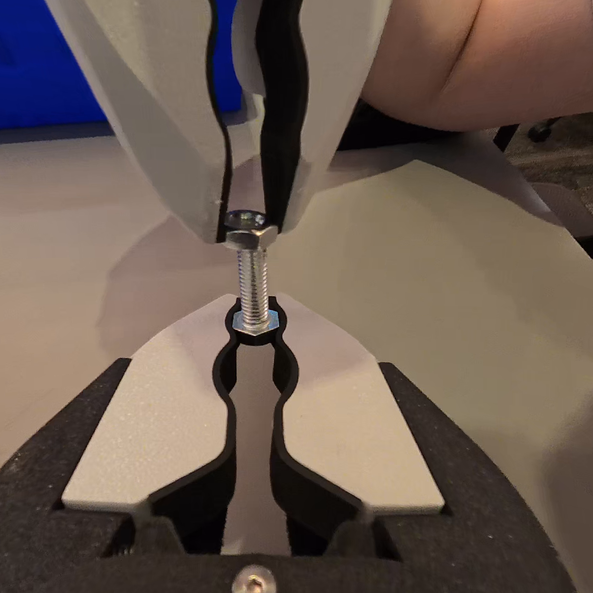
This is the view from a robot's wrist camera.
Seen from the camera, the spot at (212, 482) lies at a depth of 0.066 meters.
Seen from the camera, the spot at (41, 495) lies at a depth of 0.057 meters.
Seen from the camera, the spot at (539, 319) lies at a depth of 0.253 meters.
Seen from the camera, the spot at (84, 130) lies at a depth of 0.331 meters.
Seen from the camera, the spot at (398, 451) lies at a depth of 0.074 meters.
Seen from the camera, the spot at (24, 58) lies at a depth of 0.281 meters.
